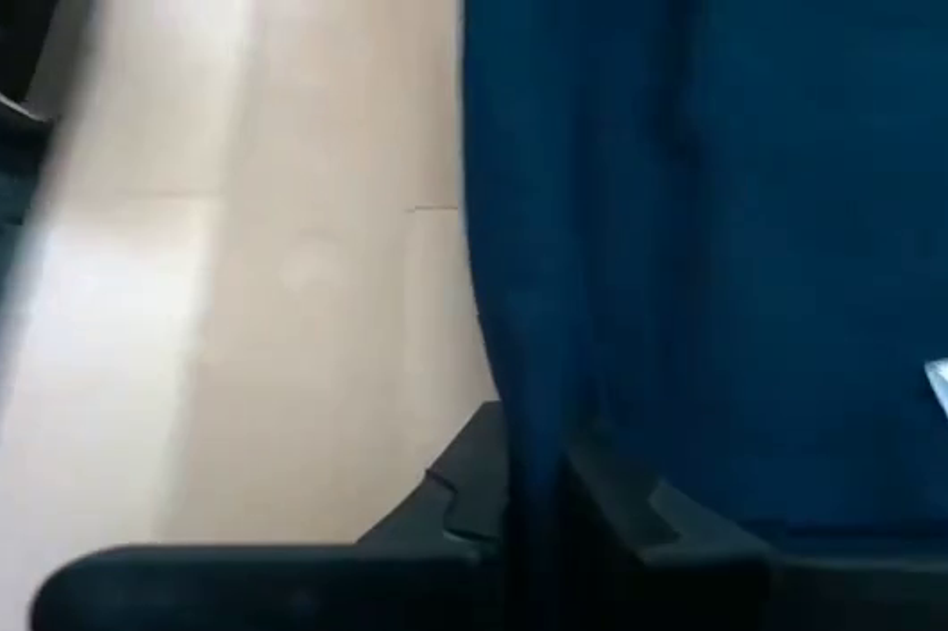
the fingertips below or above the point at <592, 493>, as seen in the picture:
Above.
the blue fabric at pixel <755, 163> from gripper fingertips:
7.8 centimeters.
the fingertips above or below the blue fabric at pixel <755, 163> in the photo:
Below.
